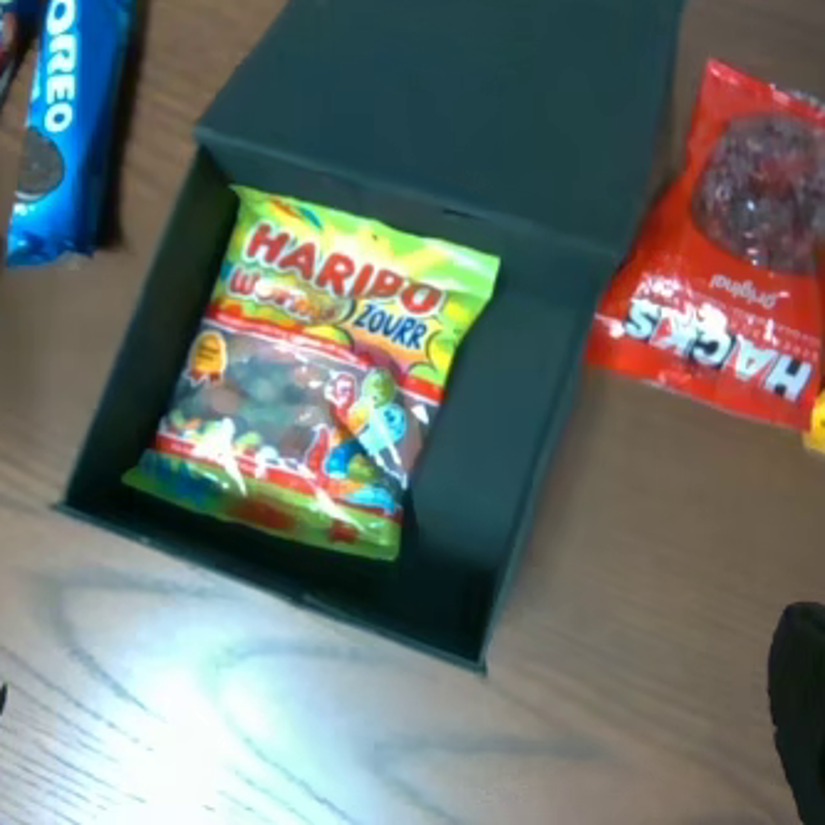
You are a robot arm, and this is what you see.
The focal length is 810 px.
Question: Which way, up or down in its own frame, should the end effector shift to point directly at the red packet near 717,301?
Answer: Shift down.

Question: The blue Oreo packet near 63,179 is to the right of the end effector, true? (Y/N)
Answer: N

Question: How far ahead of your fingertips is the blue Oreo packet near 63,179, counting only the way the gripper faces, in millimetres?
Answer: I'd say 349 millimetres.

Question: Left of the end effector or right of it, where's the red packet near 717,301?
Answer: My answer: right.

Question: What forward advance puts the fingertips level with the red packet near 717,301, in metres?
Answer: Still 0.293 metres.

